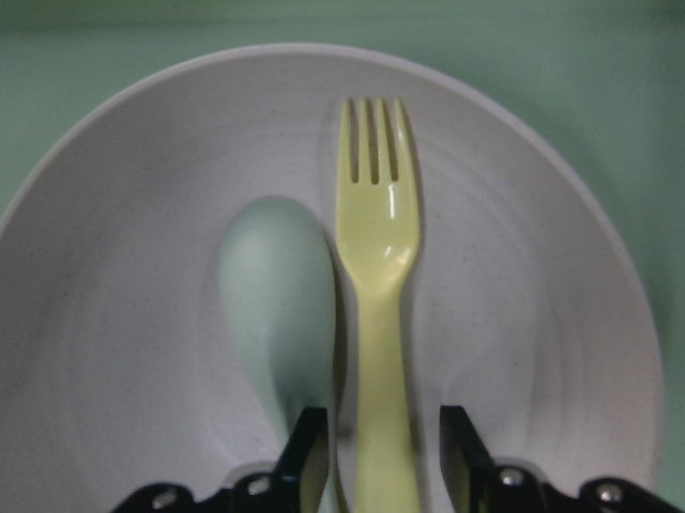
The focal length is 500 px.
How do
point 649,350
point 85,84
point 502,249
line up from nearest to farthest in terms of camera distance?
point 649,350, point 502,249, point 85,84

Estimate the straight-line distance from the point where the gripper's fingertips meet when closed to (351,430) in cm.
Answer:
1.0

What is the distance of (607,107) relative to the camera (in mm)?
151

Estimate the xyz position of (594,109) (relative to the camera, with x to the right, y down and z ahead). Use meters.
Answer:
(0.077, -0.046, 0.151)

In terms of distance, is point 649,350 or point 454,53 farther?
point 454,53

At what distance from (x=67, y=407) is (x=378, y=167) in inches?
5.02

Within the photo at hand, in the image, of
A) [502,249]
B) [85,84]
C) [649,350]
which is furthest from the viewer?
[85,84]

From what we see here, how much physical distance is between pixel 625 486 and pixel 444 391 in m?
0.061

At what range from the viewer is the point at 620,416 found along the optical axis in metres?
0.134

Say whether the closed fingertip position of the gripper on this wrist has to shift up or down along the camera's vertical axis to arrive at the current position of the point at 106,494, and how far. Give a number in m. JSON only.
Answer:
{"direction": "down", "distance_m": 0.021}

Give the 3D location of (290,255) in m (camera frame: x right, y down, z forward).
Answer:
(-0.016, -0.001, 0.151)

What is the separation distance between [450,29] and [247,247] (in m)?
0.093

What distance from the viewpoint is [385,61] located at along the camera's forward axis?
13.1 centimetres

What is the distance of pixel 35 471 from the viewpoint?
0.158 meters

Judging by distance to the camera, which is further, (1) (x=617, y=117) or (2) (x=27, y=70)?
(2) (x=27, y=70)

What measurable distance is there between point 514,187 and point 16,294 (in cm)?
15.1

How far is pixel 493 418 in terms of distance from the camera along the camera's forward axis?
15.5 centimetres

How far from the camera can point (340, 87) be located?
0.460 feet

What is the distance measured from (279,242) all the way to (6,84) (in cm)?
11.5

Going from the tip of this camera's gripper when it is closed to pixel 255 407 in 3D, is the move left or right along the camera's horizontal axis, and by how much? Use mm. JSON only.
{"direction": "left", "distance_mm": 42}

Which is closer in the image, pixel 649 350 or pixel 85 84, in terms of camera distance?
pixel 649 350

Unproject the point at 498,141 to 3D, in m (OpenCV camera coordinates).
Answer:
(0.041, -0.031, 0.133)

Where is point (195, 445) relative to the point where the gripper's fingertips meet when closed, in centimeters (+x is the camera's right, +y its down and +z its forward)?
(-6.2, 0.5, 0.6)

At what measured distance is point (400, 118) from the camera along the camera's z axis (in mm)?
142

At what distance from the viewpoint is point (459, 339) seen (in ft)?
0.509

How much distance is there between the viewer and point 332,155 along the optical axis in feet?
0.501
